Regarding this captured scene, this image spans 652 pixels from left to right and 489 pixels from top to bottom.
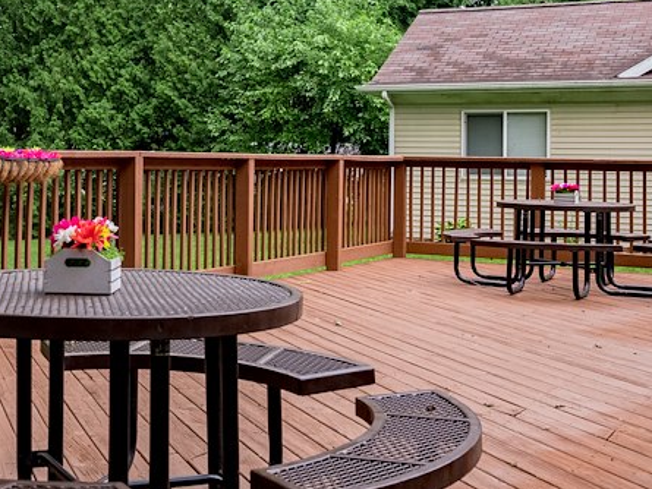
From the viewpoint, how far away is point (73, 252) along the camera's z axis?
2.17m

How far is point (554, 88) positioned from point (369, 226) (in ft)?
14.2

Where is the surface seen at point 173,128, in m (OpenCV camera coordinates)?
(-2.90, -2.22, 18.00)

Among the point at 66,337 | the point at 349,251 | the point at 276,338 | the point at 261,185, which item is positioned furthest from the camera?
the point at 349,251

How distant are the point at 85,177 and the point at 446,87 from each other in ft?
27.1

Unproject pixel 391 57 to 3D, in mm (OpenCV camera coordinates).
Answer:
(880, -2667, 14045)

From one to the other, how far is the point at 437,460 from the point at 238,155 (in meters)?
5.40

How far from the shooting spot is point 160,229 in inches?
251

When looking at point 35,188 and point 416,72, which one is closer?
point 35,188

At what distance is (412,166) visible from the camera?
10222mm

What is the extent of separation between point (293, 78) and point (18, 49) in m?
5.58

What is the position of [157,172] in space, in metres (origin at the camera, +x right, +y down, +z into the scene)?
(-1.14, -0.49, 6.36)

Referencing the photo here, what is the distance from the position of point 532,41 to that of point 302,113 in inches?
149

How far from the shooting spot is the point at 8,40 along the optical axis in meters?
17.2

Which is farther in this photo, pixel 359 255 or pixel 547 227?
pixel 547 227

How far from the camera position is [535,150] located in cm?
1344

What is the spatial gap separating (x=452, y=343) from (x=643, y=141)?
336 inches

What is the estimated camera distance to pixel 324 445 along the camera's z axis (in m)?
3.25

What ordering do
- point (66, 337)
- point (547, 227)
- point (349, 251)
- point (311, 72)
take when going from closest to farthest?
point (66, 337), point (349, 251), point (547, 227), point (311, 72)

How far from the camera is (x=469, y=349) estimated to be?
517cm

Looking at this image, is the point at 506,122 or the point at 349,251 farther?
the point at 506,122

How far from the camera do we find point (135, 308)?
1959 mm

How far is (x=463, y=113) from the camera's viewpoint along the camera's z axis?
535 inches
